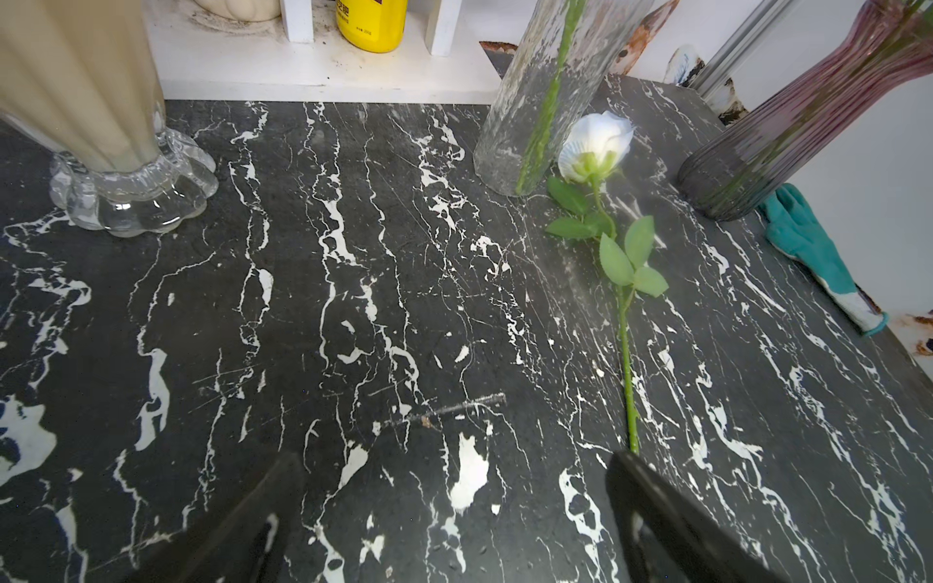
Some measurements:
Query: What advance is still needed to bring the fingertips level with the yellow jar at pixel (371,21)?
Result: 352 millimeters
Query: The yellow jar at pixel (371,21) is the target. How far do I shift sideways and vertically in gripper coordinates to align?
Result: left 87 millimeters / up 163 millimeters
